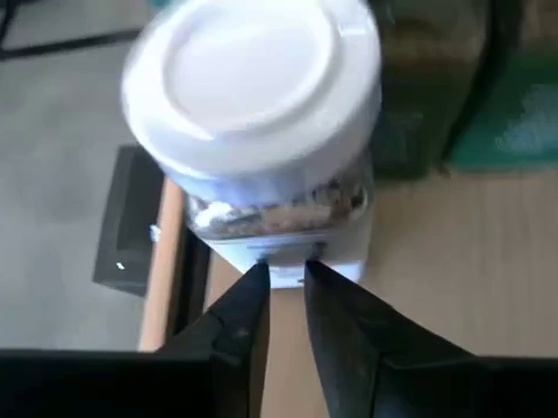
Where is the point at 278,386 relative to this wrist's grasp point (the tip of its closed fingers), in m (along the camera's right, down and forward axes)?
(-0.002, 0.044, 0.026)

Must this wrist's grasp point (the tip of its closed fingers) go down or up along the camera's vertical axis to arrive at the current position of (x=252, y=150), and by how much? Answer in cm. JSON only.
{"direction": "up", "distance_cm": 3.0}

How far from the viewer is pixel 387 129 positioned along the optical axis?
12.9cm

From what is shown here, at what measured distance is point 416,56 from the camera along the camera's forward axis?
0.325 feet

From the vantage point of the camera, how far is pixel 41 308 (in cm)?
111.5

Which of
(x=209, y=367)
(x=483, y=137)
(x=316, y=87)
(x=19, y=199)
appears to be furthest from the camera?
(x=19, y=199)

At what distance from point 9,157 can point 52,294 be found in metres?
0.64

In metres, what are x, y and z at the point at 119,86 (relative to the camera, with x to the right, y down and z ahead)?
(-0.621, -0.476, 1.415)

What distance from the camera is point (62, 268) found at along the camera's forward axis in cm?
115.9

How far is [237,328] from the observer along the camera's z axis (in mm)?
65

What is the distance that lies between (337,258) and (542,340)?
79 millimetres

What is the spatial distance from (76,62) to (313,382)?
177.6cm

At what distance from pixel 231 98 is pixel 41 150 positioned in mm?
1600

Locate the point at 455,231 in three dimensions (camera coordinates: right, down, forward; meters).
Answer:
(0.066, 0.009, 0.147)

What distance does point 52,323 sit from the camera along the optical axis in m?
1.09

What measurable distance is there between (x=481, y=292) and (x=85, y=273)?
1224mm

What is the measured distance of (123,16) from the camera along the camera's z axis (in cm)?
157.4

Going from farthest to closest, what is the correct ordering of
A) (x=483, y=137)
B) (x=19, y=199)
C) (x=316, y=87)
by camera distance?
(x=19, y=199)
(x=483, y=137)
(x=316, y=87)

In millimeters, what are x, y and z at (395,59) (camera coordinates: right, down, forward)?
(30, -39, 100)

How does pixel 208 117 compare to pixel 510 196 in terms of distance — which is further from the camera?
pixel 510 196

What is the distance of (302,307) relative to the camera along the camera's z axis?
14.4 centimetres

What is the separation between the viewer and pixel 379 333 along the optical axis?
0.212 ft

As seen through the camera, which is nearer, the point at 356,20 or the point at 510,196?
the point at 356,20

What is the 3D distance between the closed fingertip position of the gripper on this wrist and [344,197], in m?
0.04

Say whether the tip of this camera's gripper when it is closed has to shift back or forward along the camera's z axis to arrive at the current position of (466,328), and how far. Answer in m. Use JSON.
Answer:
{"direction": "forward", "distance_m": 0.024}

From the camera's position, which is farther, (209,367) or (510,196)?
(510,196)

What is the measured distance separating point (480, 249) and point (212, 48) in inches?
4.79
